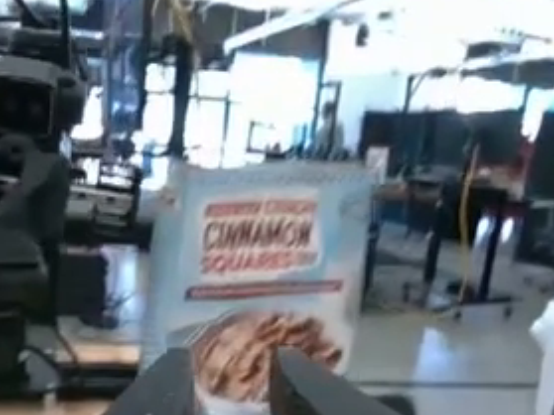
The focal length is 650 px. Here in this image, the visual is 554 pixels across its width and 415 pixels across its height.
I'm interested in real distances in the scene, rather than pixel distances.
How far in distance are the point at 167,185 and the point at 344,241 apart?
0.188 metres

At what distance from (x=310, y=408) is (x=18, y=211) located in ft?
1.291

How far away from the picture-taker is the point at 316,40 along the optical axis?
5.292 meters

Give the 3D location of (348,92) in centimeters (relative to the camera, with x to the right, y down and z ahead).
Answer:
(54.3, -90.9, 535.3)

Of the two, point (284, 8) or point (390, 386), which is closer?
point (390, 386)

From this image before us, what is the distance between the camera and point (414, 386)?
132.28 inches

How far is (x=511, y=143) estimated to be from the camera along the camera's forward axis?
16.590ft

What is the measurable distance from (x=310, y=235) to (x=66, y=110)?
0.249 meters

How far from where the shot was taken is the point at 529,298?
5.470 metres

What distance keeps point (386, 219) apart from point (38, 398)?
4982 millimetres

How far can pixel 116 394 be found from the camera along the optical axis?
27.94 inches

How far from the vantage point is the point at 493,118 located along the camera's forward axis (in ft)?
16.657

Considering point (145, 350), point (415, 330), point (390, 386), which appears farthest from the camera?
point (415, 330)

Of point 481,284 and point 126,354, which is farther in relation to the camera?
point 481,284

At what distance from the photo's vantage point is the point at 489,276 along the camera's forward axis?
16.972ft

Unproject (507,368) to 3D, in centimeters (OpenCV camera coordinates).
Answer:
(130.9, 93.5, 385.6)

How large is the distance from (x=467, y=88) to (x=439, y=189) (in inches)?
35.21

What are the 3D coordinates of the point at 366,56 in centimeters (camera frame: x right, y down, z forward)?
(68.0, -118.7, 536.1)

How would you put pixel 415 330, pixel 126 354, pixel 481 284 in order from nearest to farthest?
1. pixel 126 354
2. pixel 415 330
3. pixel 481 284

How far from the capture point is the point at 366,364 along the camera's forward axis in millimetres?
3574

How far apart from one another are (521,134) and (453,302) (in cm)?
133.3

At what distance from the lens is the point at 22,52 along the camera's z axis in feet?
1.627

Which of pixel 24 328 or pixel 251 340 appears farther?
pixel 24 328
